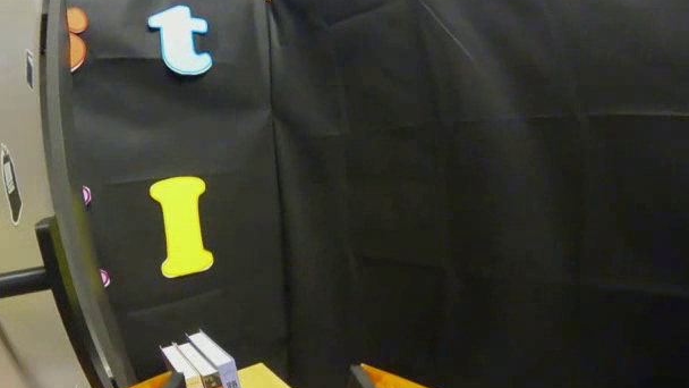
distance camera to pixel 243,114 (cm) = 110.4
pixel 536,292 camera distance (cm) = 68.9
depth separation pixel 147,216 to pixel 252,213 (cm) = 20.5
